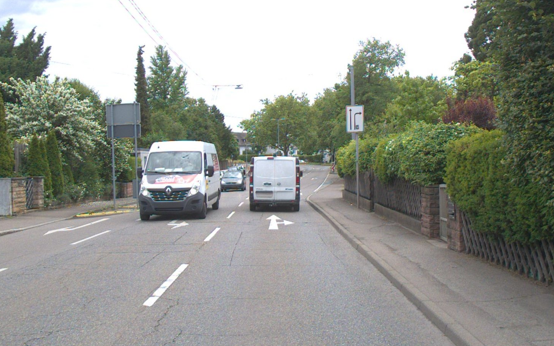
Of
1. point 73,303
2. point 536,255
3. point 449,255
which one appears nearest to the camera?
point 73,303

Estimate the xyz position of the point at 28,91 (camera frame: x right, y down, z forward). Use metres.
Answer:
(-11.43, -3.59, 28.65)

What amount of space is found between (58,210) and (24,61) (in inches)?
579

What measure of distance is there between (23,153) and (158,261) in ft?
55.3

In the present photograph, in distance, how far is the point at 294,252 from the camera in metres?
11.1

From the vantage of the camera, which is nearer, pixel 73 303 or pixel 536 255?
pixel 73 303

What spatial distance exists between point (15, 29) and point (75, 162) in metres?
12.5

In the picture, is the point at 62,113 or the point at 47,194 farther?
the point at 62,113

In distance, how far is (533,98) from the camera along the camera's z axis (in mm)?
6222

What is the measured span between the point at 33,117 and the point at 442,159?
69.4ft

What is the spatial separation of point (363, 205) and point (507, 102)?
568 inches

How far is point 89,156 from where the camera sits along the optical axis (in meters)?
29.8

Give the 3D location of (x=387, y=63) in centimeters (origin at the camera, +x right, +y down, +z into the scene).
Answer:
(1047, -993, 5823)

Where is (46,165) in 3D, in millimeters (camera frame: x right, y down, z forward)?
(-9085, -283, 24512)

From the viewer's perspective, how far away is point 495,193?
7.86 meters

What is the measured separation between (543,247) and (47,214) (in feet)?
61.4

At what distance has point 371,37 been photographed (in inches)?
2301

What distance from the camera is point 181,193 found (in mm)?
18984

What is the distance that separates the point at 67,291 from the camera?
7570mm

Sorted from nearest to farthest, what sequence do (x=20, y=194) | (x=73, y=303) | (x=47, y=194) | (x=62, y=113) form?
(x=73, y=303), (x=20, y=194), (x=47, y=194), (x=62, y=113)

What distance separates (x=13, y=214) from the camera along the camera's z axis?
21.2 meters

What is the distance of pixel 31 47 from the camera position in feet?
118

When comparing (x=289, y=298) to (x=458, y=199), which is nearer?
(x=289, y=298)
